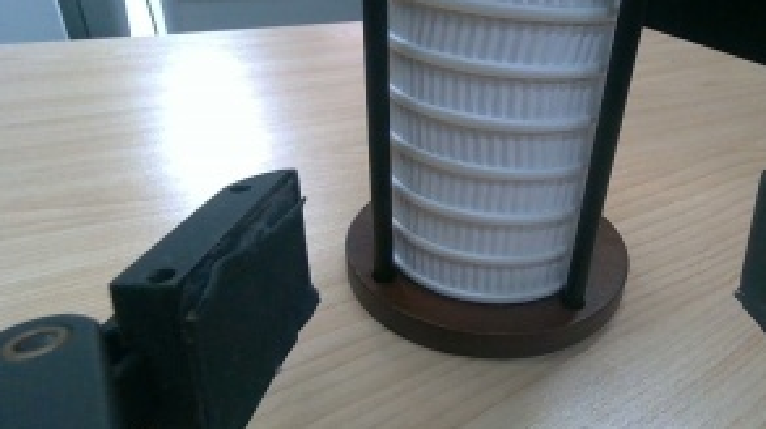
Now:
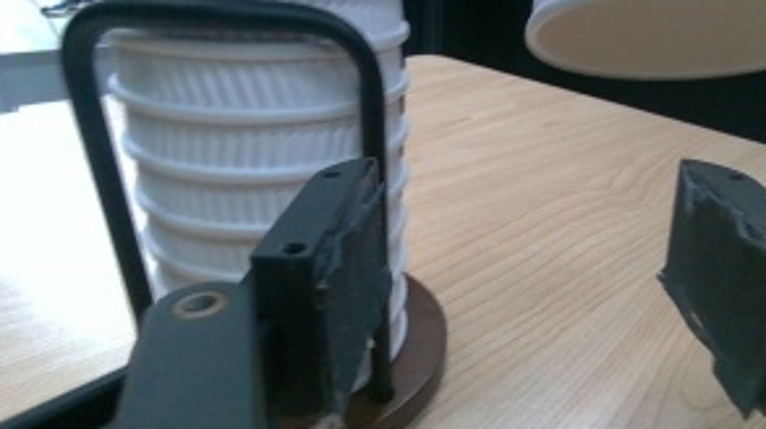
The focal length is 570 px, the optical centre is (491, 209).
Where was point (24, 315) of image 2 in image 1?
hidden
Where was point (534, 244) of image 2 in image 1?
[701, 194]
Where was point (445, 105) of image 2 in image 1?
hidden
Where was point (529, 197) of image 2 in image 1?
[692, 150]
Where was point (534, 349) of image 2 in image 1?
[709, 289]
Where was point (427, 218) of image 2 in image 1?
hidden
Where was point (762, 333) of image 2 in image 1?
on the gripper
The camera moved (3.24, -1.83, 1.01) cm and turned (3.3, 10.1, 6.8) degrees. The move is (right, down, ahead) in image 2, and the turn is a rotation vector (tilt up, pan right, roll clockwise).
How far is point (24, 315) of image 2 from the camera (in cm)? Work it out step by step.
In image 1: hidden, so can't triangulate
Depth ≈ 22.1 cm
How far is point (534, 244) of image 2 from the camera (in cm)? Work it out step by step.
In image 1: (701, 194)
Lens distortion: small
Without the rotation = (701, 194) rotated by (-3.3, -10.1, -6.8) degrees = (592, 209)
Parallax in x = 592 - 534 = 58 px
Pixels from centre = 592 - 491 = 101 px
Depth = (focal length × move right - pixels from centre × move ahead) / parallax = (570 × 3.24 - 101 × 1.01) / 58 = (1846.8 - 102.01) / 58 = 1744.79 / 58 = 30.1 cm
